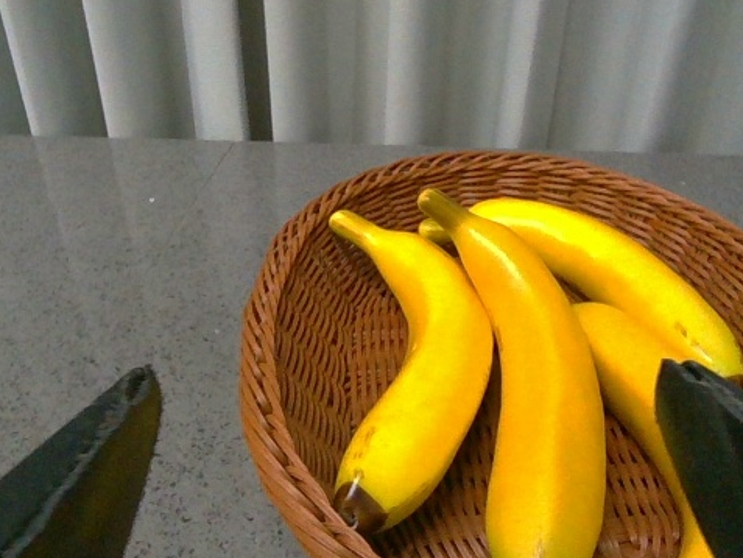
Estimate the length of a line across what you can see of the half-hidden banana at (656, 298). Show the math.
Real span ≈ 16.3 cm
Edge pixels: (505, 198), (742, 356)
Span in the image = √((742 - 505)² + (356 - 198)²) = 285 px
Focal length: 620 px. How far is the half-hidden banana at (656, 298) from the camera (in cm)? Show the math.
Depth = focal length × real span / span in the image = 620 × 16.3 / 285 = 35.5 cm
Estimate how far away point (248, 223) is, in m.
0.478
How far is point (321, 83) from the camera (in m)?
0.623
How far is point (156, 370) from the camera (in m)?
0.334
